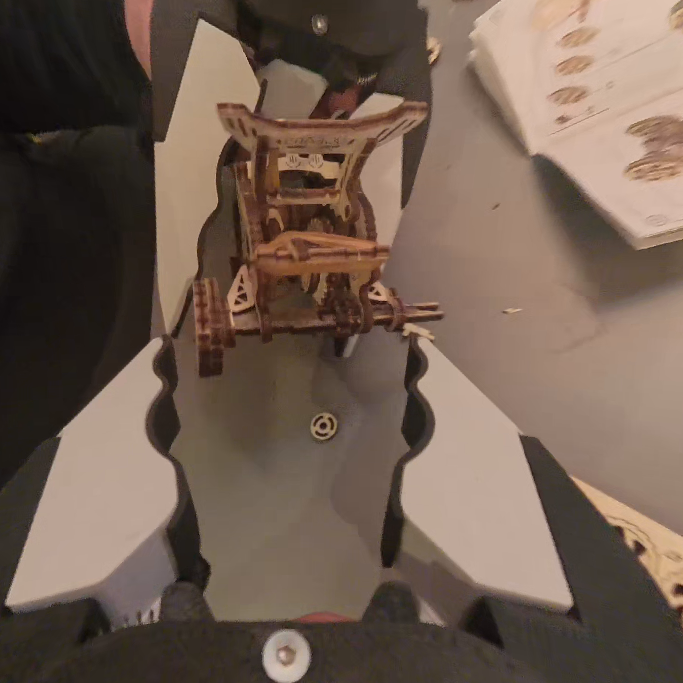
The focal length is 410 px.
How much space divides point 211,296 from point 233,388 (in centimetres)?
9.8

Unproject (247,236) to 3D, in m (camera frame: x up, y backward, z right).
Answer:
(0.034, -0.134, -0.033)

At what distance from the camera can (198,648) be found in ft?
0.15

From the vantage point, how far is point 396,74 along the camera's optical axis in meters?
0.17

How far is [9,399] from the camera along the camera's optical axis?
0.698 feet

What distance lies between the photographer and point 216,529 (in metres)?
0.18

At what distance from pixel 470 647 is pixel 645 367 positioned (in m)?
0.15

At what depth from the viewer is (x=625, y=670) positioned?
54 millimetres

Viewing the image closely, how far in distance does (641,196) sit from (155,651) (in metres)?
0.21

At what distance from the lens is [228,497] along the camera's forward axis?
18.8cm

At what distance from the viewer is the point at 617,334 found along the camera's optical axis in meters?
0.17

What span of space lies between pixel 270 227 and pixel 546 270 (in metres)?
0.13

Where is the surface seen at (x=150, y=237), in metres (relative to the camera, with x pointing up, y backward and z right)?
(0.077, -0.299, -0.148)

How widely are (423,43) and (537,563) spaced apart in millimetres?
182

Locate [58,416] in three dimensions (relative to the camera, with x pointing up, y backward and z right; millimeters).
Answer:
(-48, -235, -183)

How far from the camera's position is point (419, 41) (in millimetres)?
171

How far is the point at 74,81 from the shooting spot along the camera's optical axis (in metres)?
0.26
